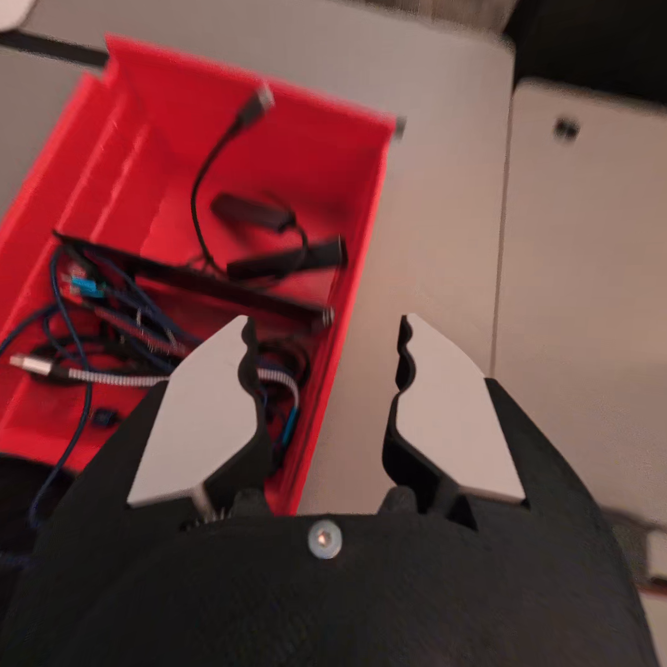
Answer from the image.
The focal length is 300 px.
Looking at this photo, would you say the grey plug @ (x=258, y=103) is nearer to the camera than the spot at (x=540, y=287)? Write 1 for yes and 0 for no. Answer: 1
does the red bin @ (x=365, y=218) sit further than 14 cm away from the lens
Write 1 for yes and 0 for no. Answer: 1
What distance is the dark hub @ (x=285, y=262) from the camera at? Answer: 22.8 cm.
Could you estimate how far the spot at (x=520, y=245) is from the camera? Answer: 33.1 cm.
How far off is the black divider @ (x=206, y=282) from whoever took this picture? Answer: 21.9 cm.
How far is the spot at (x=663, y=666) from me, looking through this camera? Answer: 27.5 cm.
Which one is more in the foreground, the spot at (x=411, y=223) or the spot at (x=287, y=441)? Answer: The spot at (x=287, y=441).
